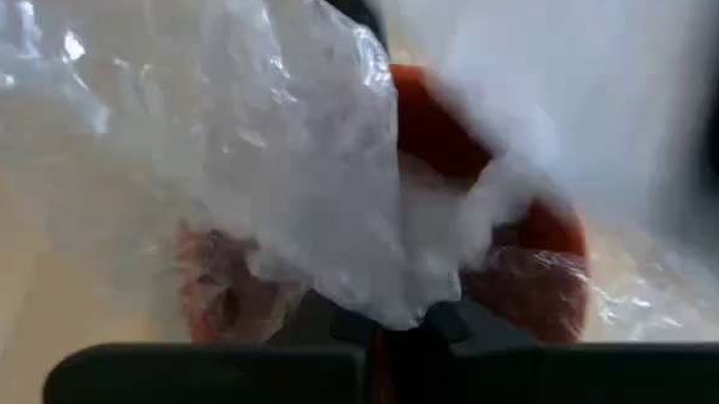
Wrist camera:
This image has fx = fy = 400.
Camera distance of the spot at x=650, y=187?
about 0.191 m
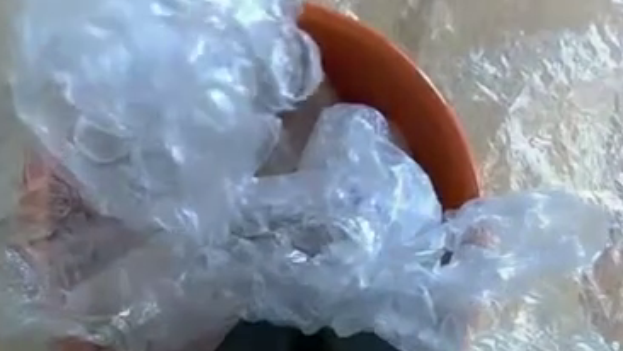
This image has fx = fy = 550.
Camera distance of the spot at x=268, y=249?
about 0.096 m
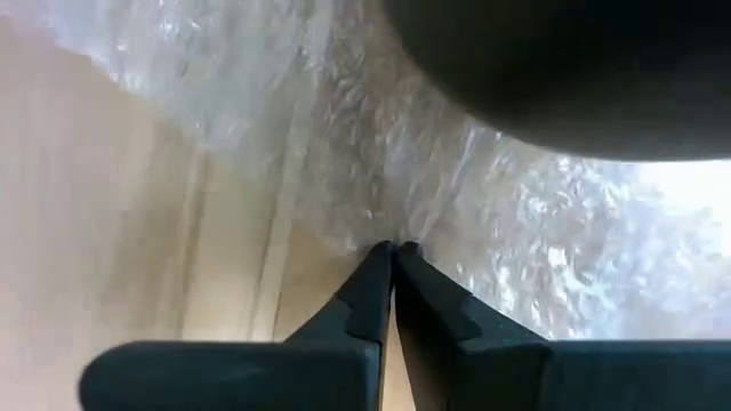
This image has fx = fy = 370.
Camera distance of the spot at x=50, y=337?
about 0.093 m
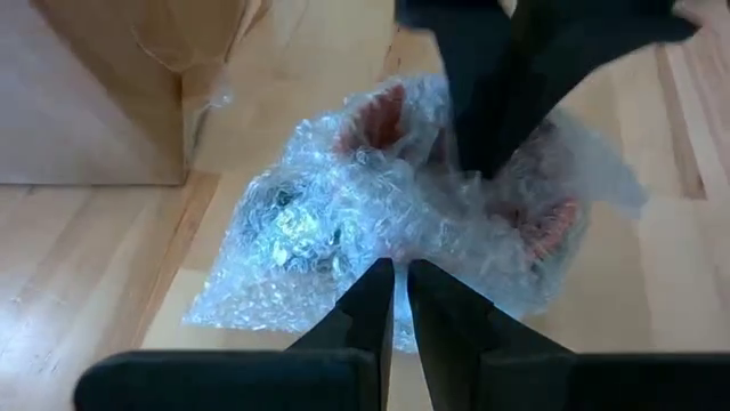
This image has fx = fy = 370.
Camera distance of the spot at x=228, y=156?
about 0.273 m
